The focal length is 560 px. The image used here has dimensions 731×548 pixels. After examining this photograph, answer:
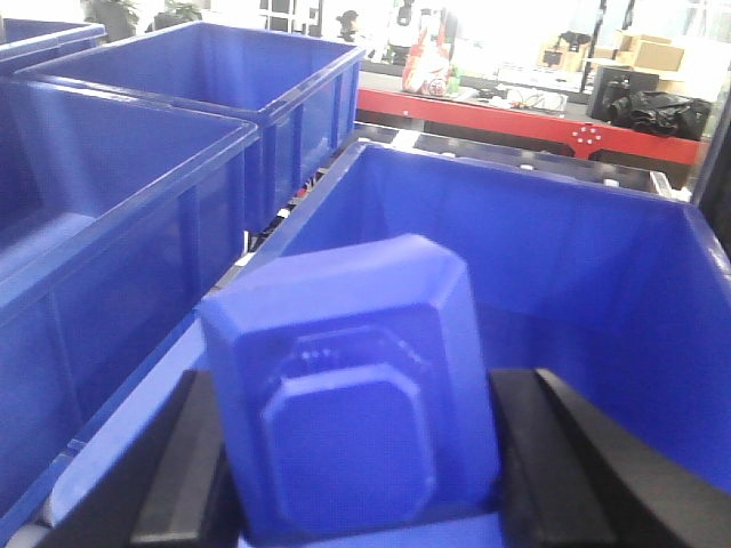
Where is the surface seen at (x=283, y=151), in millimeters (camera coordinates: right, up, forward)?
(-112, 140, 767)

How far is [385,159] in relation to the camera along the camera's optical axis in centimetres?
62.0

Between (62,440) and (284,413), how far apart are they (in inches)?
17.52

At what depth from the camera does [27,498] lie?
16.48 inches

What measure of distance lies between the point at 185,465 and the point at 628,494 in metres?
0.06

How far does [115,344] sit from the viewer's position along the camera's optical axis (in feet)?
1.57

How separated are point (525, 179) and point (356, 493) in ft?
1.80

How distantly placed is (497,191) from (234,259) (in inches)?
12.28

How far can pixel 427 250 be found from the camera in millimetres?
94

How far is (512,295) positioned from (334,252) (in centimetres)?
57.7

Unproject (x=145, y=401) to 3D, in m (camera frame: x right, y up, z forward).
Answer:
(-0.110, -0.073, 0.286)

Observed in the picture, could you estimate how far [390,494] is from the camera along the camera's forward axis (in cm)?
8.4

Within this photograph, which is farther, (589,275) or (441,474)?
(589,275)

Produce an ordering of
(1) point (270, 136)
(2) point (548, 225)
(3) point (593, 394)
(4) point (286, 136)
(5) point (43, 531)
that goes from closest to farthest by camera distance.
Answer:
(5) point (43, 531), (3) point (593, 394), (2) point (548, 225), (1) point (270, 136), (4) point (286, 136)

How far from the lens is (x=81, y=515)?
0.241 feet

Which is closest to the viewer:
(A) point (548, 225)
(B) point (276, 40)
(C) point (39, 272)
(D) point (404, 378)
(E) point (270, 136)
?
(D) point (404, 378)

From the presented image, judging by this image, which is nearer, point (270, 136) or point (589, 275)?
point (589, 275)

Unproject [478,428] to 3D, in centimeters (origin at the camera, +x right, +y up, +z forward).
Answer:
(1.7, -2.6, 8.8)

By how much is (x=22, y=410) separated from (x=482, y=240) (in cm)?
45.1

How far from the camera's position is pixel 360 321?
0.256 feet

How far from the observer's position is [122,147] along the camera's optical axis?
2.287 ft

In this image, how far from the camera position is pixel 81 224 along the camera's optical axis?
74.2 centimetres

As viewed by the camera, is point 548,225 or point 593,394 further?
point 548,225
